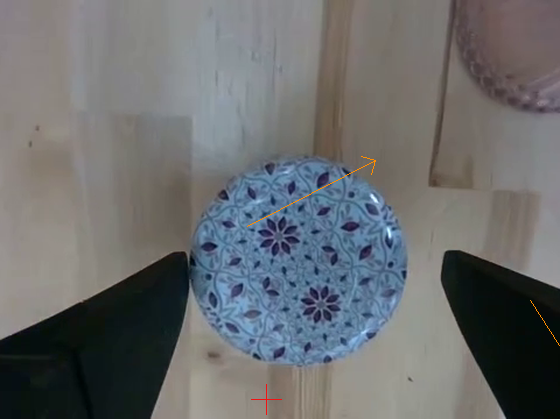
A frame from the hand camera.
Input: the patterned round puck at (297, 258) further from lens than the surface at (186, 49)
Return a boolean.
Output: false
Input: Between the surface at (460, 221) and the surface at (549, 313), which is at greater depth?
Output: the surface at (460, 221)
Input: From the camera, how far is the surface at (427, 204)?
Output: 0.142m
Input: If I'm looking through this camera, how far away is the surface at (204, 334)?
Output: 0.153m
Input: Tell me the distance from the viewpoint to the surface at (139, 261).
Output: 0.147m
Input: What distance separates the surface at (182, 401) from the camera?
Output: 0.159m
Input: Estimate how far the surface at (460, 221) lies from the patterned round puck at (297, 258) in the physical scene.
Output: 0.076m
